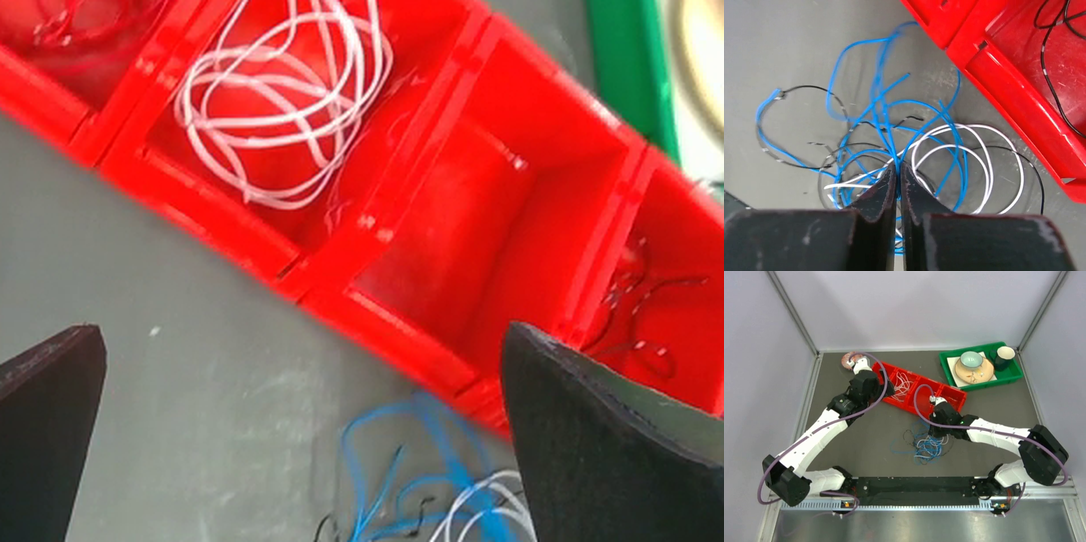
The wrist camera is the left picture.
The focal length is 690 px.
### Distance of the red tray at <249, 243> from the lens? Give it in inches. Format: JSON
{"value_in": 13.3}

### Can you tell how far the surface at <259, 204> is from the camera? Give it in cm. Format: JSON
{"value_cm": 38.2}

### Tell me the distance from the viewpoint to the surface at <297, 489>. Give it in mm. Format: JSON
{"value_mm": 382}

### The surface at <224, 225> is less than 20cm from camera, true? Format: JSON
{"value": false}

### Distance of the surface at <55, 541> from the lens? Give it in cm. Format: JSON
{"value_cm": 11.8}

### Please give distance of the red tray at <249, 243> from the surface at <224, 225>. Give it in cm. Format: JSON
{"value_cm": 1.5}

